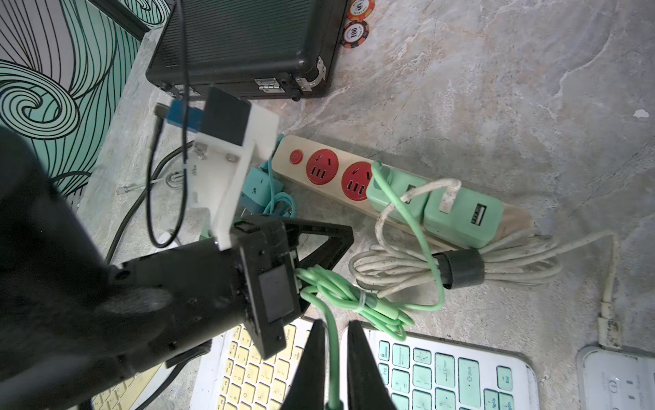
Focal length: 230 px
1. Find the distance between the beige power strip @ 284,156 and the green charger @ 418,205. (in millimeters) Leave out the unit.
169
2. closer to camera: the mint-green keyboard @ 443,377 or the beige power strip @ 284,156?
mint-green keyboard
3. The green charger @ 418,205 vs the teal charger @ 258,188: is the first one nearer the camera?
yes
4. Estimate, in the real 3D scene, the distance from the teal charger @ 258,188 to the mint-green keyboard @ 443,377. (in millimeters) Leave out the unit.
242
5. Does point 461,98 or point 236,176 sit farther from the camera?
point 461,98
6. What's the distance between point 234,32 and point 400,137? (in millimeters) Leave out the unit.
253
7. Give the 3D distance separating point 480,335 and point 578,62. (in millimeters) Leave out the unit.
248
